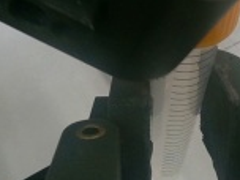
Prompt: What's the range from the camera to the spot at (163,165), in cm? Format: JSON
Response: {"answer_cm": 11.7}

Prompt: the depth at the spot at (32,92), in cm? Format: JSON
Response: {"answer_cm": 23.2}

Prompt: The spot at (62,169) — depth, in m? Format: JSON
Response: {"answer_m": 0.064}

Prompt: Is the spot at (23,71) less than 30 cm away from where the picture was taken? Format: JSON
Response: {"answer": true}

